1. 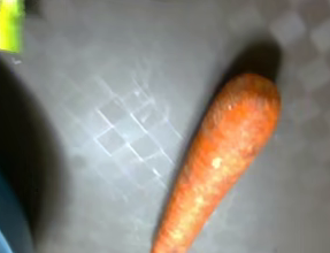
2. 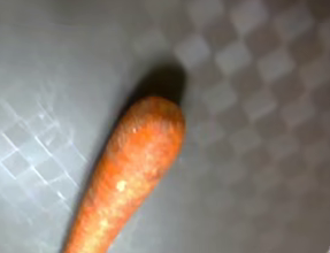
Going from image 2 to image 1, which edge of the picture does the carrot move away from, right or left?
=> left
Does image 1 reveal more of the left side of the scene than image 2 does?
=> yes
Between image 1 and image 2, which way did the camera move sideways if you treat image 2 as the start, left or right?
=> left
